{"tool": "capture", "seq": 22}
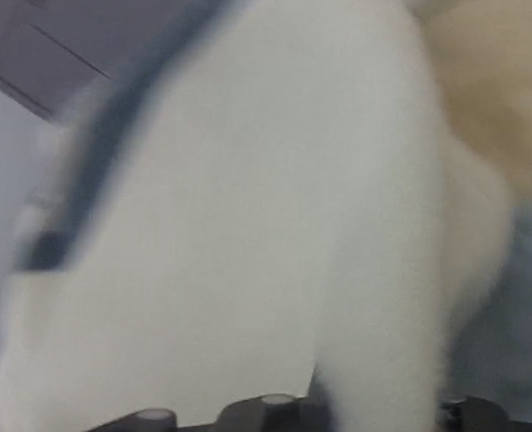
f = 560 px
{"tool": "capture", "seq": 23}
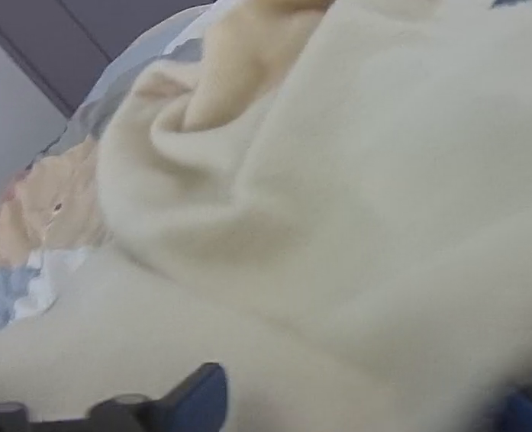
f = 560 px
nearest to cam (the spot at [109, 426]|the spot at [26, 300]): The spot at [109, 426]
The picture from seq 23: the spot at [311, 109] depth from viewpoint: 36 cm
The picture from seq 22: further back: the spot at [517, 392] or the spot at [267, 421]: The spot at [517, 392]
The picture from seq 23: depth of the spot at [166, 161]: 47 cm
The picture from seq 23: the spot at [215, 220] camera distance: 33 cm
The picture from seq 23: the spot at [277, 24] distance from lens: 49 cm
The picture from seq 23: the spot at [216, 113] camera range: 48 cm
